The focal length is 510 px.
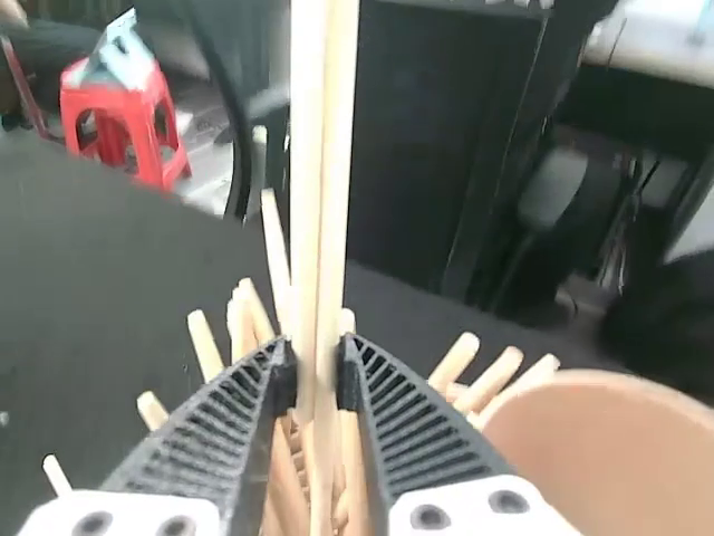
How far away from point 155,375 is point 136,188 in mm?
222

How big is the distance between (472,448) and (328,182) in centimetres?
6.2

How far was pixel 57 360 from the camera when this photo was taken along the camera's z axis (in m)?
0.340

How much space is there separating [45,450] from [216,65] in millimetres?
474

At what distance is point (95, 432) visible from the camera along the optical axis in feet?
0.992

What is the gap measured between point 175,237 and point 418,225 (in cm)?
33.0

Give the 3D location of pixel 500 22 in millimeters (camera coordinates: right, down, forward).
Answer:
(137, -218, 467)

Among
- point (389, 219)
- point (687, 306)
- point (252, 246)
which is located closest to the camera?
point (252, 246)

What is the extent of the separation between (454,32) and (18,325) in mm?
445

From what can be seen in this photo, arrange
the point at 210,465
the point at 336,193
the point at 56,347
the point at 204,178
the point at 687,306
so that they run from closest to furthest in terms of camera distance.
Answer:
1. the point at 210,465
2. the point at 336,193
3. the point at 56,347
4. the point at 687,306
5. the point at 204,178

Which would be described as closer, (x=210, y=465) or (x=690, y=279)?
(x=210, y=465)

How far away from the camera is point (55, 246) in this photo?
0.422 metres

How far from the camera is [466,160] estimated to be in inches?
22.60

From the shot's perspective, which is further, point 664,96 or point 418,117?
point 664,96

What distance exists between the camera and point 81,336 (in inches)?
13.97

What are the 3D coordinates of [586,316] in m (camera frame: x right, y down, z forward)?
(0.590, 0.140, 1.273)

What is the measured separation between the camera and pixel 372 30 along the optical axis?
1.696ft

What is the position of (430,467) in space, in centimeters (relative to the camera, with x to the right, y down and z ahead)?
(1.3, 3.5, 8.6)

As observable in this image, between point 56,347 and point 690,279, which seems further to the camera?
point 690,279

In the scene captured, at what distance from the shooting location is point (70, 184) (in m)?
0.486

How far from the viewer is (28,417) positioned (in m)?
0.309

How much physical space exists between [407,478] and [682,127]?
1.392 metres

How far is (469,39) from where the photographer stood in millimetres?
487
